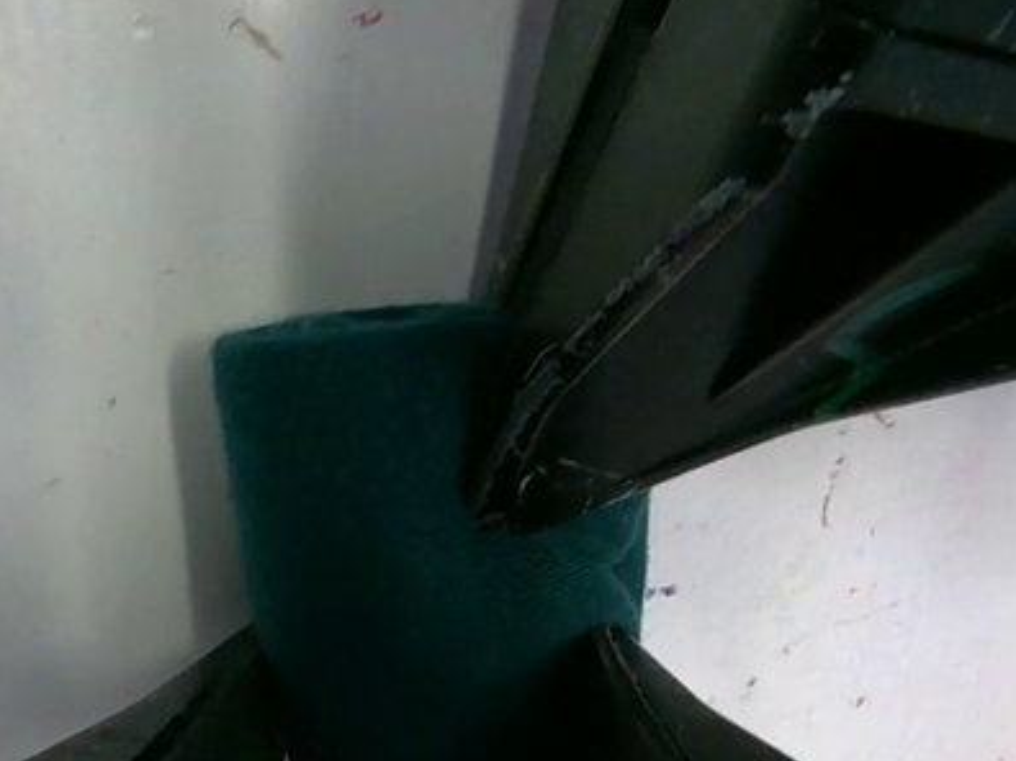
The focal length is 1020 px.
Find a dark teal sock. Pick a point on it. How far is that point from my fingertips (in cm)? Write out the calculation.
Where the fingertips would meet: pixel (429, 640), depth ≈ 14.9 cm
Dark teal sock: pixel (397, 649), depth ≈ 12.9 cm
Forward = object depth - fingertip depth = 12.9 - 14.9 = -2.0 cm
Right of the fingertips ≈ -0.3 cm
Down from the fingertips ≈ -0.1 cm
Total distance = sqrt(forward^2 + right^2 + down^2) = sqrt((-2.0)^2 + (-0.3)^2 + (-0.1)^2) = 2.0 cm
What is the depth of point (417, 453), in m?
0.122
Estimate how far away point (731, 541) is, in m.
0.181
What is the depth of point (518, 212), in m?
0.117
